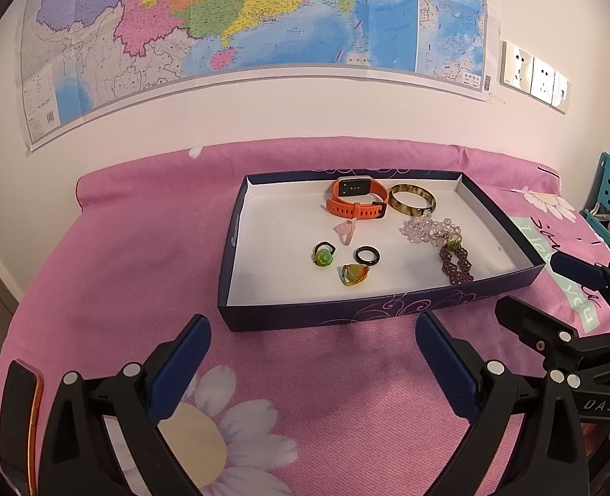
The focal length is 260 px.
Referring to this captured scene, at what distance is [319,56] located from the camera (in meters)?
0.28

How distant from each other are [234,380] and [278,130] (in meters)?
0.33

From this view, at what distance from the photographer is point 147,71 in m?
0.26

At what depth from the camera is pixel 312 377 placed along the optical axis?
150 millimetres

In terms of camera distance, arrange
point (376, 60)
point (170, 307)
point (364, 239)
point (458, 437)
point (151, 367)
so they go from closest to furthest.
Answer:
point (151, 367), point (458, 437), point (170, 307), point (364, 239), point (376, 60)

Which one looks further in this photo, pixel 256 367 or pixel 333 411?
pixel 256 367

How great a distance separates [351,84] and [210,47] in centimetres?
20.9

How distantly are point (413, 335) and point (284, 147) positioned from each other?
298 millimetres

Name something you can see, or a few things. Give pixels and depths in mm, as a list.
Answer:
- box lid (352, 307): 163 mm

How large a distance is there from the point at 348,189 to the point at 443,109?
0.23m

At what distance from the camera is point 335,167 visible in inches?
14.34

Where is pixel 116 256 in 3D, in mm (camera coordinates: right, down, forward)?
(-217, 11, 234)

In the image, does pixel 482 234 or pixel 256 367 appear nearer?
pixel 256 367

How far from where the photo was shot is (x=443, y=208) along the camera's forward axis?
286 millimetres

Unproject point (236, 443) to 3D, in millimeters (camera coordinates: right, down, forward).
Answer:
(-42, 116, 114)

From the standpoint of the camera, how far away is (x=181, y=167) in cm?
34.4

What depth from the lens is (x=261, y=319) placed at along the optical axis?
0.541 ft

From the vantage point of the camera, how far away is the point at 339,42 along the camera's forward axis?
26.3 cm
